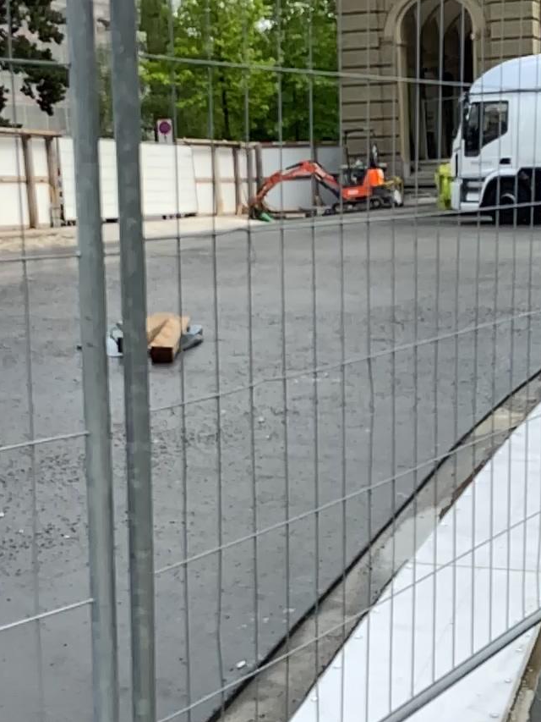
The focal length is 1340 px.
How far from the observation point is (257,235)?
2592 mm

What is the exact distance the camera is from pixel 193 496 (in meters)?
2.50

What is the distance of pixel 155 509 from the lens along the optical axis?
236 cm

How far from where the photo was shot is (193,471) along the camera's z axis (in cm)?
249

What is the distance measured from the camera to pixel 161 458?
238 centimetres
